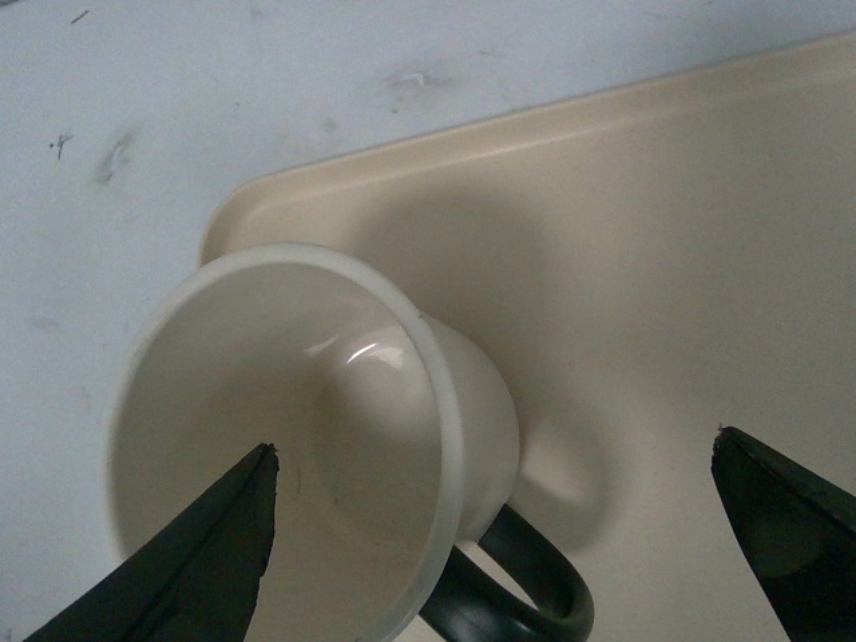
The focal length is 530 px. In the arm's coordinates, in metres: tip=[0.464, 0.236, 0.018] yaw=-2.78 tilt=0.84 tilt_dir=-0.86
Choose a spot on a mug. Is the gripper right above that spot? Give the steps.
Mug: pixel (286, 347)
Spot straight below the gripper: (470, 447)
Error right in the image ≈ -0.080 m
Error up in the image ≈ 0.035 m
Image right, in the arm's axes = (cos(yaw), sin(yaw)) = (cos(-2.78), sin(-2.78)) = (-0.935, -0.354)
Image up, in the arm's axes = (-sin(yaw), cos(yaw)) = (0.354, -0.935)
Move = error right × image right + error up × image up = -0.080 × (-0.935, -0.354) + 0.035 × (0.354, -0.935) = (0.087, -0.004) m
Target = tip + move = (0.464, 0.236) + (0.087, -0.004) = (0.551, 0.232) m
Length of the move = √(0.087² + (-0.004)²) = 0.087 m
Lined up (within 0.02 m)? 0.087 ≥ 0.02, so no
